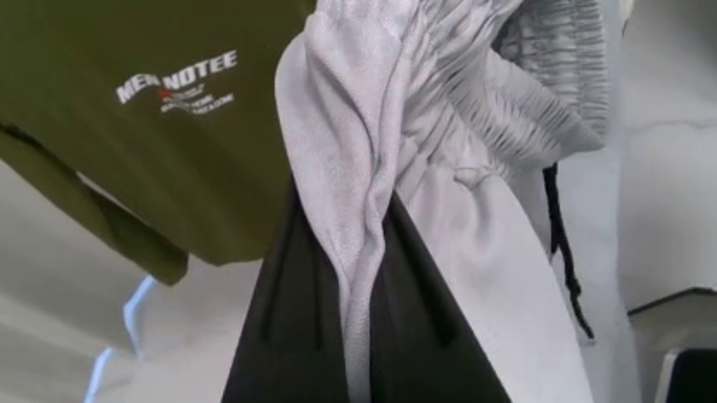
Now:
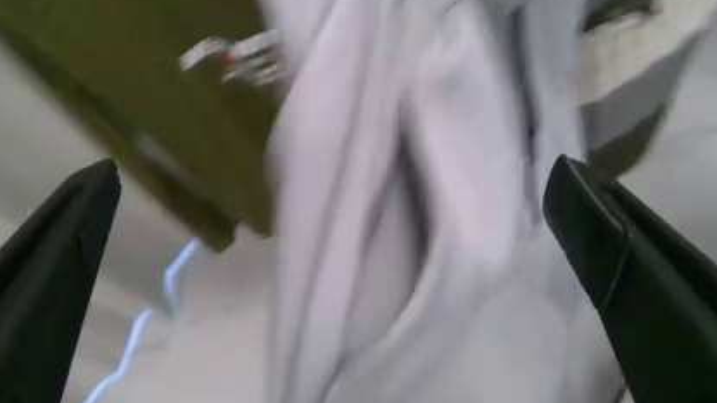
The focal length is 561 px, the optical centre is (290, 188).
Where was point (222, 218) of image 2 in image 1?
[172, 251]
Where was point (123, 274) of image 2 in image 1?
[80, 316]
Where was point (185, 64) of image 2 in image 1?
[120, 100]
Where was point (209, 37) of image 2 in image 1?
[140, 73]
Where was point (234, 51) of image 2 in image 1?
[167, 83]
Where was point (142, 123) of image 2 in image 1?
[81, 161]
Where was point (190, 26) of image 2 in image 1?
[121, 63]
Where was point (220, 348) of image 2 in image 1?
[184, 381]
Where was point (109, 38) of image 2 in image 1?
[39, 79]
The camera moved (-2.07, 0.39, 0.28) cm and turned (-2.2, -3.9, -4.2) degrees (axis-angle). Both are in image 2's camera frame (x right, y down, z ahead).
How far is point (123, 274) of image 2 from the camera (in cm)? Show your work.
Same point in image 1: (80, 316)
Lens distortion: small
Corrected for the turn = (80, 316) rotated by (2.2, 3.9, 4.2) degrees = (116, 277)
Parallax in x = 116 - 123 = -7 px, too small to triangulate
Estimated depth ≈ 132.9 cm
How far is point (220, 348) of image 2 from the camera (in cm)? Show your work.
Same point in image 1: (184, 381)
Lens distortion: small
Corrected for the turn = (184, 381) rotated by (2.2, 3.9, 4.2) degrees = (211, 349)
Parallax in x = 211 - 220 = -9 px, too small to triangulate
Estimated depth ≈ 133.5 cm
